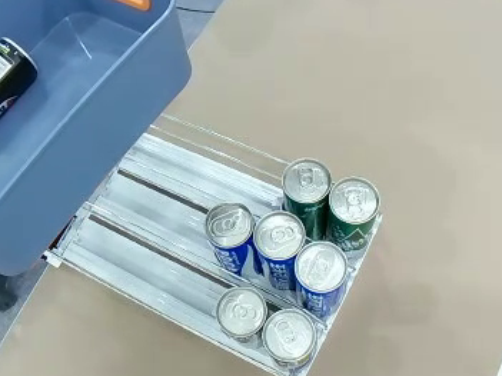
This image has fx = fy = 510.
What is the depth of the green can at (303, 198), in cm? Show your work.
Real size ~ 4.4 cm
Edge pixels: (284, 196), (327, 201)
Size in pixels = sqrt((327 - 284)**2 + (201 - 196)**2) = 43 px
Distance from the camera = focal length * real size / size in pixels = 510 * 4.4 / 43 = 52.2 cm
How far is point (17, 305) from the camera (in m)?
1.710
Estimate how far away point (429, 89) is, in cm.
67.1
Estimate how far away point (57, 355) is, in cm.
66.2
